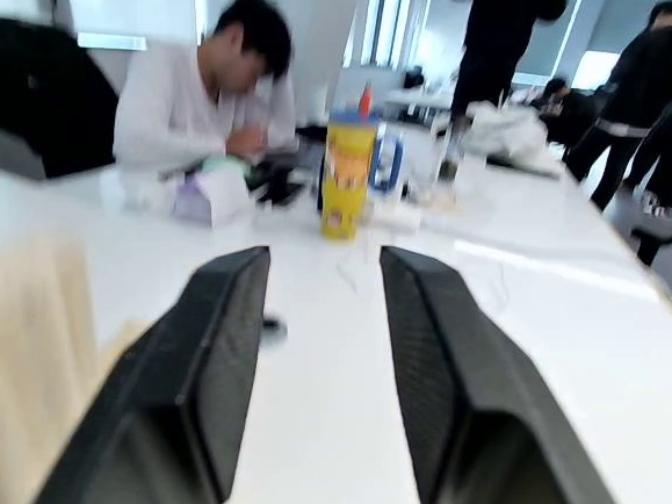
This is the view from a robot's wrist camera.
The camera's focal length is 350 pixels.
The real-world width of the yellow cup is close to 0.073 metres.
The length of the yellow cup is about 0.203 metres.
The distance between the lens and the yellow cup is 0.553 metres.
